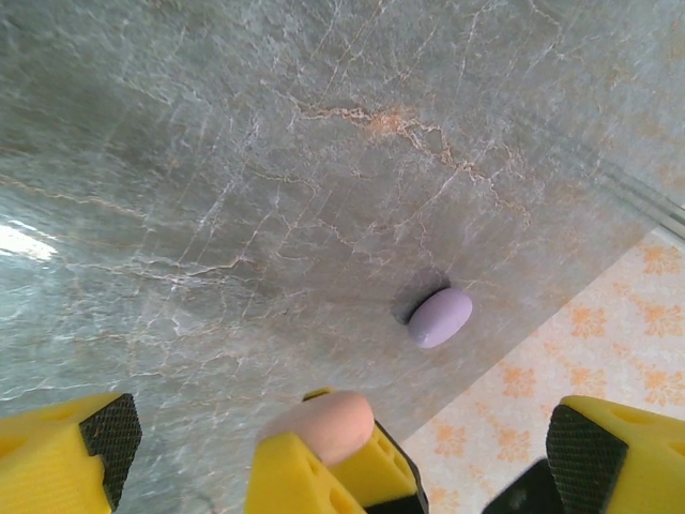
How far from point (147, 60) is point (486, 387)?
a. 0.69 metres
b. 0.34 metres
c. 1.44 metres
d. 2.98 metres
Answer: a
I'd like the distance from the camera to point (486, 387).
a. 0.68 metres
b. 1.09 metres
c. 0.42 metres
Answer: a
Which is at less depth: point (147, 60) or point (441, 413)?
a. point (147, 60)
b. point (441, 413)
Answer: a
